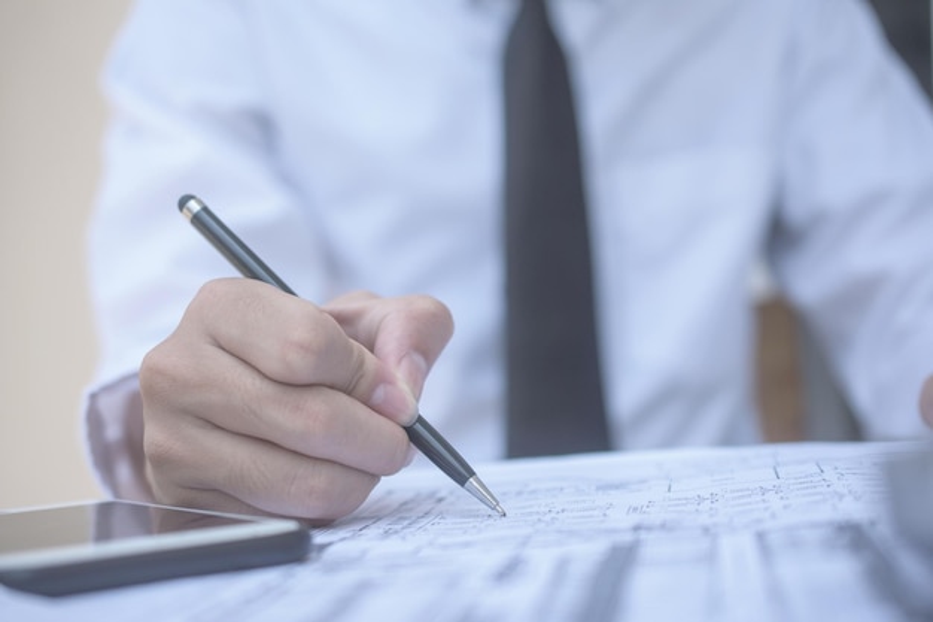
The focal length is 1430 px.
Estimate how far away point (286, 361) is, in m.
0.367
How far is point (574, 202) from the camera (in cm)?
59.1
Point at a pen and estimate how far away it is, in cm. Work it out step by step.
Location: (266, 275)
Endpoints: (182, 197), (504, 513)
Apparent size = √((504 - 182)² + (513 - 197)²) = 451 px
Physical size ≈ 13.0 cm
Depth = focal length × physical size / apparent size = 1430 × 13.0 / 451 = 41.2 cm
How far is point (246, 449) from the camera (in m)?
0.385
